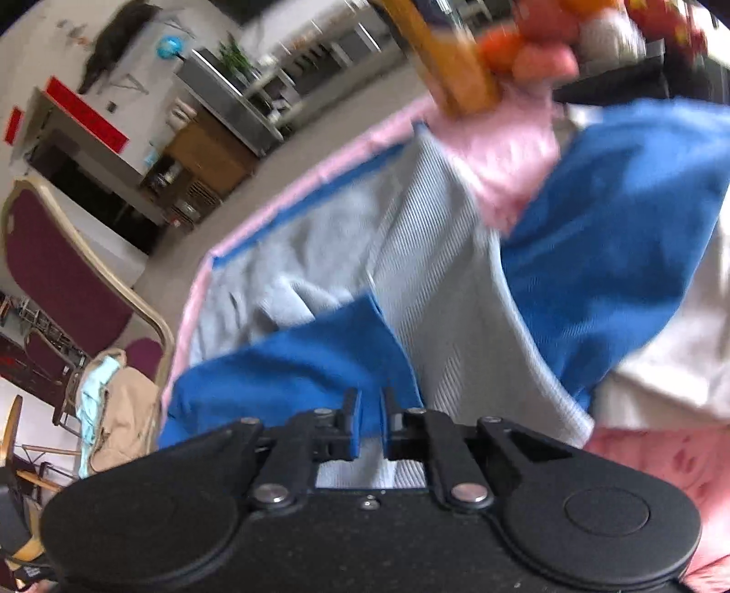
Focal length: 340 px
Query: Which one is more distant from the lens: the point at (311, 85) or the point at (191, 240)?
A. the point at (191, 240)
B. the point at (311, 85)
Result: A. the point at (191, 240)
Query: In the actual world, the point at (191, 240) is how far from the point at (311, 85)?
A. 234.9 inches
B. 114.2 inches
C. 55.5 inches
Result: C. 55.5 inches
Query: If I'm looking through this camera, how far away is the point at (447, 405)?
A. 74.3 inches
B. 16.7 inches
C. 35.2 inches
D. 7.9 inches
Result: D. 7.9 inches
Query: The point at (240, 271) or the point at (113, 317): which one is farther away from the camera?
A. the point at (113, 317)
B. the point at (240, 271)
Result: A. the point at (113, 317)
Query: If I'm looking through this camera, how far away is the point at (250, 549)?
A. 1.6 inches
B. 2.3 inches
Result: A. 1.6 inches
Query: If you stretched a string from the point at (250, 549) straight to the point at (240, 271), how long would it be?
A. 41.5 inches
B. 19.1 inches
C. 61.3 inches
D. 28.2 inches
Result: B. 19.1 inches
